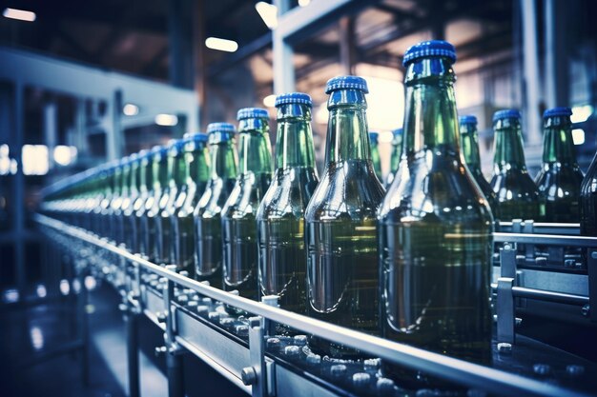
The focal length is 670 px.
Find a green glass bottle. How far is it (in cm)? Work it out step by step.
Position in the image: (436, 223)
Endpoints: (427, 43), (442, 351)
Span in pixels = sqrt((442 - 427)**2 + (351 - 43)**2) = 308 px
True span ~ 18.1 cm
Depth = focal length * true span / span in pixels = 670 * 18.1 / 308 = 39.4 cm
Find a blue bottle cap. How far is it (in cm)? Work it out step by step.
Position in the image: (430, 50)
Endpoints: (404, 53), (454, 49)
Span in pixels = sqrt((454 - 404)**2 + (53 - 49)**2) = 50 px
True span ~ 2.9 cm
Depth = focal length * true span / span in pixels = 670 * 2.9 / 50 = 38.9 cm
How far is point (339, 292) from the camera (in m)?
0.458
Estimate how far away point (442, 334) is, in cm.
38.6
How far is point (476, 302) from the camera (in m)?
0.388
